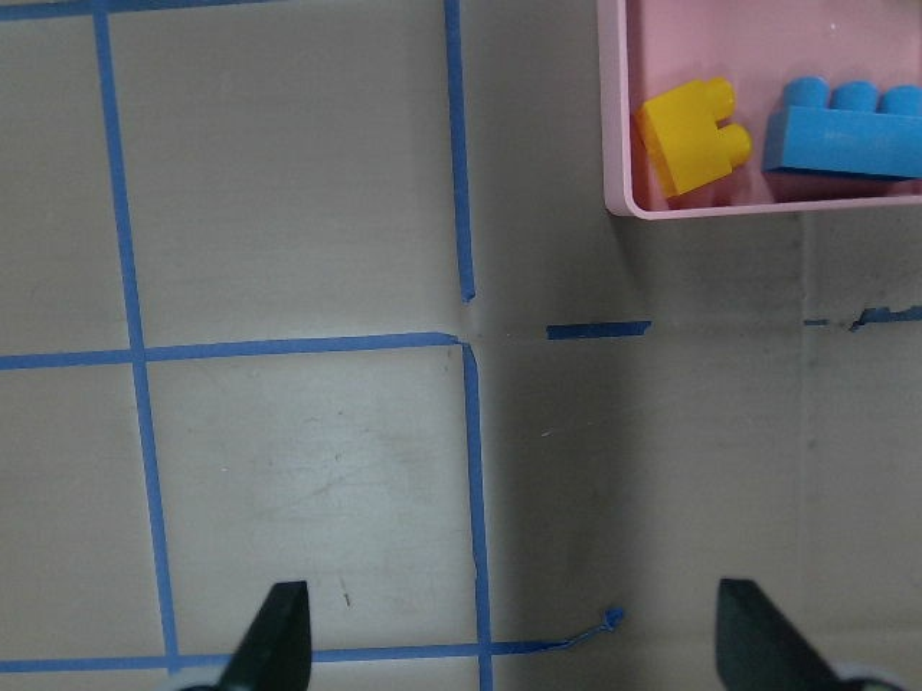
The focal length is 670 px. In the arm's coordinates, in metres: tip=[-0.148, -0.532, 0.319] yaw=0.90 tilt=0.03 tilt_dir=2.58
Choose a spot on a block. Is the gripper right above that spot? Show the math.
Block: at (853, 133)
Where the gripper would land: (487, 392)
Gap right in the image ≈ 0.234 m
Gap up in the image ≈ 0.167 m
Image right, in the arm's axes = (cos(yaw), sin(yaw)) = (cos(0.90), sin(0.90)) = (0.622, 0.783)
Image up, in the arm's axes = (-sin(yaw), cos(yaw)) = (-0.783, 0.622)
Move = gap right × image right + gap up × image up = 0.234 × (0.622, 0.783) + 0.167 × (-0.783, 0.622) = (0.015, 0.287) m
Target = tip + move = (-0.148, -0.532) + (0.015, 0.287) = (-0.133, -0.245) m
Distance to move = √(0.015² + 0.287²) = 0.287 m
Lined up (within 0.02 m)? 0.287 ≥ 0.02, so no
